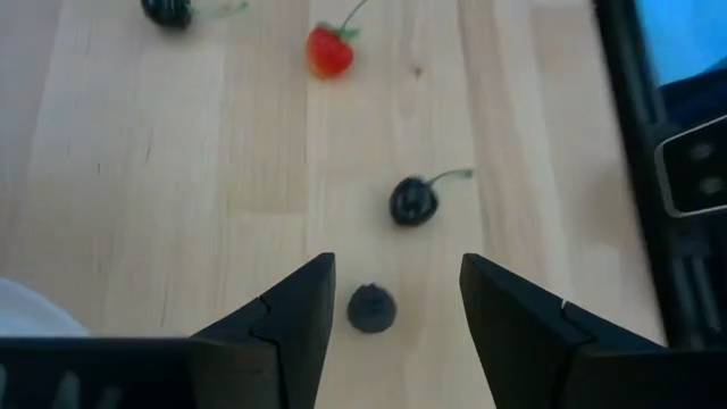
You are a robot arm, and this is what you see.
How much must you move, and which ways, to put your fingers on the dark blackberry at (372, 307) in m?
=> Looks like 0.008 meters to the left, 0.047 meters down and 0.049 meters forward.
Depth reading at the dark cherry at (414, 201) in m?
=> About 0.181 meters from the camera.
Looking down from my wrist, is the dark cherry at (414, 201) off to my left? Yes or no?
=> No
